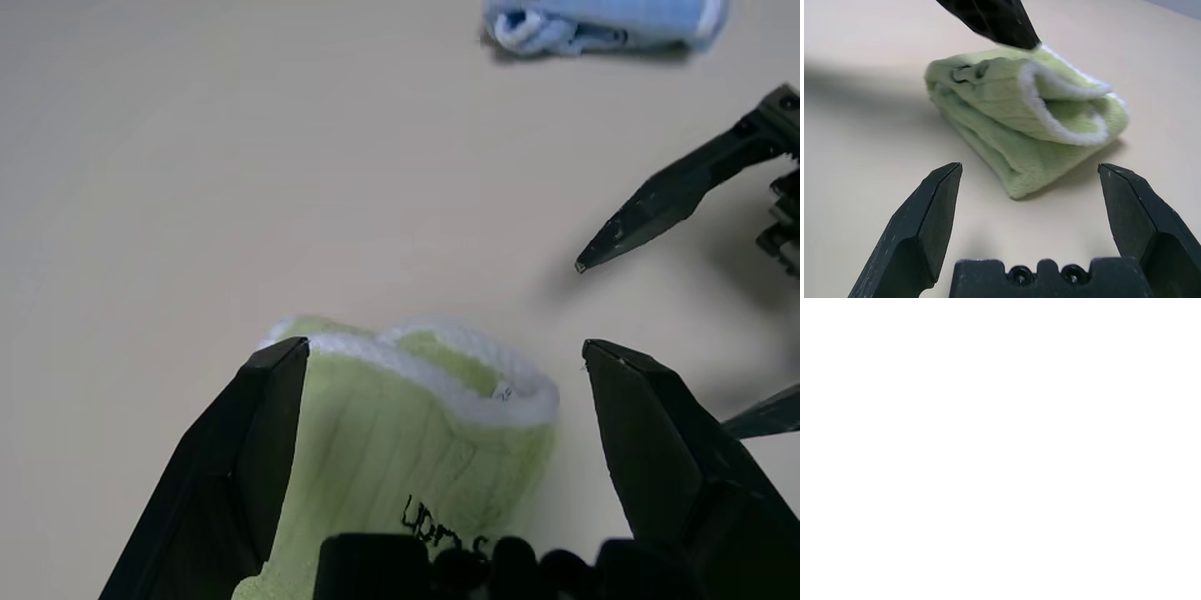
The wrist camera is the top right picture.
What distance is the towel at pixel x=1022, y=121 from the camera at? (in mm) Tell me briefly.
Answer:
It's 173 millimetres away.
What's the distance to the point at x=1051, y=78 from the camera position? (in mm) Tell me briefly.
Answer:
165 millimetres from the camera.
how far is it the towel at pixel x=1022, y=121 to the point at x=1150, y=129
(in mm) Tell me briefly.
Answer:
The distance is about 173 millimetres.
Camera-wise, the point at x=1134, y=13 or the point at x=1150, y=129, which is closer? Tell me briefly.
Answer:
The point at x=1150, y=129, it seems.
